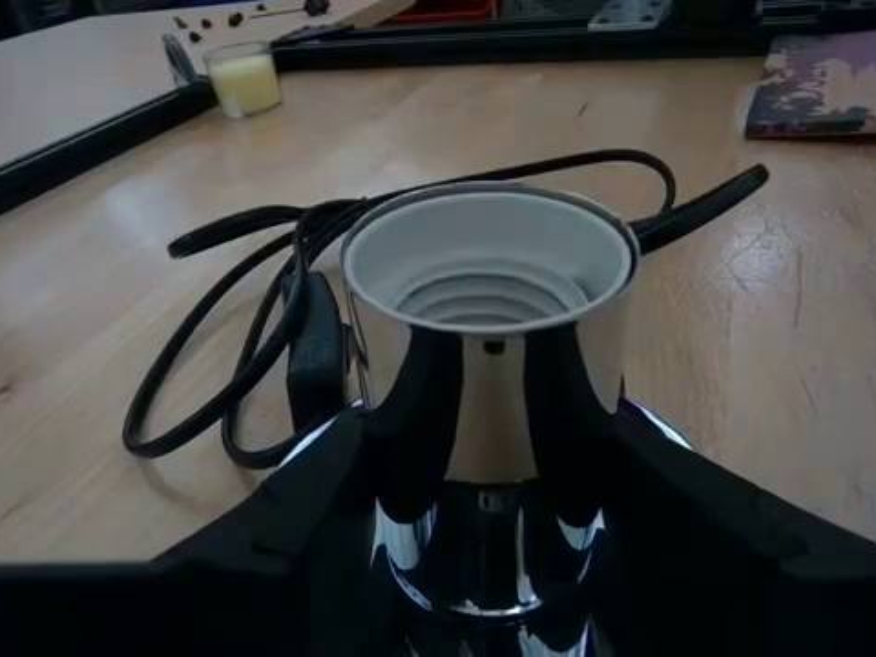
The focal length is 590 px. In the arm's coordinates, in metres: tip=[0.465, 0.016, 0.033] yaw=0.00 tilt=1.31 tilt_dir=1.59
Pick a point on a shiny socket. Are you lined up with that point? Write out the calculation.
Shiny socket: pixel (486, 345)
Spot straight below the gripper: (485, 437)
Offset right in the image ≈ 0.000 m
Offset up in the image ≈ -0.019 m (as if seen from straight overhead; perspective puts the point's pixel above the landing spot)
Image right, in the arm's axes = (cos(yaw), sin(yaw)) = (cos(0.00), sin(0.00)) = (1.000, 0.000)
Image up, in the arm's axes = (-sin(yaw), cos(yaw)) = (0.000, 1.000)
Move = offset right · image right + offset up · image up = 0.000 · (1.000, 0.000) + (-0.019) · (0.000, 1.000) = (0.000, -0.019) m
New position = tip + move = (0.465, 0.016) + (0.000, -0.019) = (0.465, -0.003) m
Length of the move = √(0.000² + (-0.019)²) = 0.019 m
Lined up (within 0.02 m)? 0.019 < 0.02, so yes
